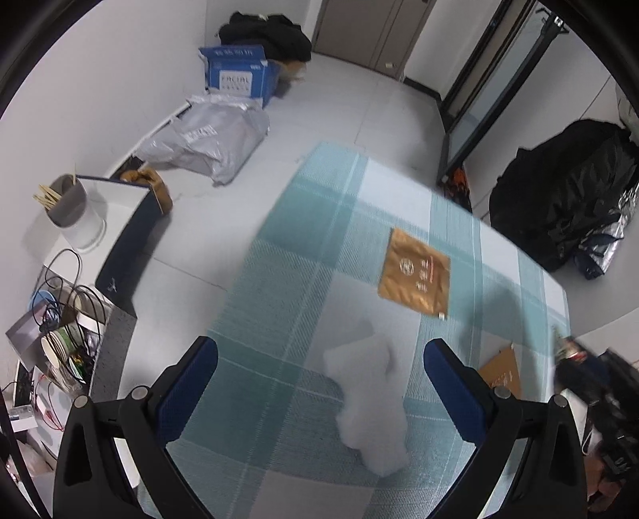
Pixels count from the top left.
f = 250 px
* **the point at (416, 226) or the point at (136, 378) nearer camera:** point at (416, 226)
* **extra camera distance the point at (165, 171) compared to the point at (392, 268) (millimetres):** 491
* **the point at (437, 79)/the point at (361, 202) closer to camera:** point at (361, 202)
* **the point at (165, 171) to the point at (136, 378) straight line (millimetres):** 655
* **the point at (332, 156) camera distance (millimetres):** 221
